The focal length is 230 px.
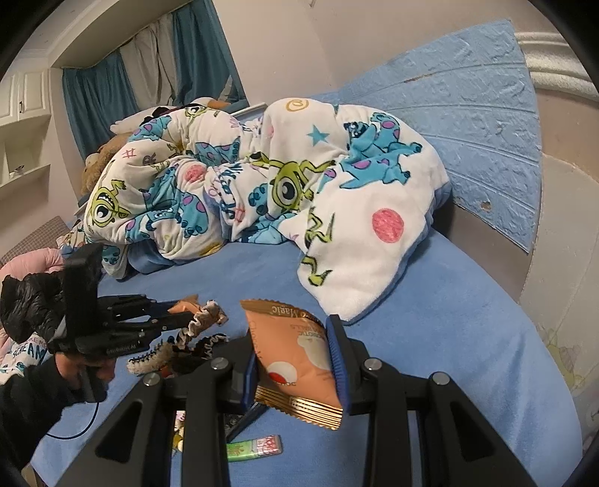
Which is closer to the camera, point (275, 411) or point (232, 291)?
point (275, 411)

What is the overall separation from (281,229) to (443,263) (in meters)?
0.34

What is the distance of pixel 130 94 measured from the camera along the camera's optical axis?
1.25m

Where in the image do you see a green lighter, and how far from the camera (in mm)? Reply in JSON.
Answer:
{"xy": [255, 448], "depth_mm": 169}

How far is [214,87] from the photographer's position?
1382 millimetres

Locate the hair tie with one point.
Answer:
[202,318]

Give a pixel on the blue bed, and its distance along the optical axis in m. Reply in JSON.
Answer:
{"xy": [431, 337], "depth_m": 0.217}

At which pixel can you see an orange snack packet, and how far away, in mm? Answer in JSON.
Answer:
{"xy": [296, 360], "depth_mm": 89}

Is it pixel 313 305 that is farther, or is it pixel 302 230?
pixel 302 230

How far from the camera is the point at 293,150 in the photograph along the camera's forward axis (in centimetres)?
55.1

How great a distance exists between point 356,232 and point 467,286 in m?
0.18

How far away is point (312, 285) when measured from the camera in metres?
0.34

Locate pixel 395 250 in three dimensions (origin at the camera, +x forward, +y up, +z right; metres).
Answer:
(0.297, 0.012, 0.138)

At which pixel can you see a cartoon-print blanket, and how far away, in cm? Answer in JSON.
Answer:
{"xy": [262, 180], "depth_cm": 64.5}

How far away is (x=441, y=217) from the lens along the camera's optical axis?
0.52 meters

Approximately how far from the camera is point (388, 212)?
321 mm

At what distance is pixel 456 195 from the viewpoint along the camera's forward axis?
429mm

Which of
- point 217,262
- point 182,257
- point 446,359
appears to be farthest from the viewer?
point 182,257

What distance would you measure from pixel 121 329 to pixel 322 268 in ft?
0.90

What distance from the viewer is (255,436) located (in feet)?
0.62

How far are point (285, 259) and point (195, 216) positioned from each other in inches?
13.08

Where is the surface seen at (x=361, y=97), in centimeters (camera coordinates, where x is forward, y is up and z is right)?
(72.1, 63.9, 26.1)

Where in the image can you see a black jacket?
(26, 300)
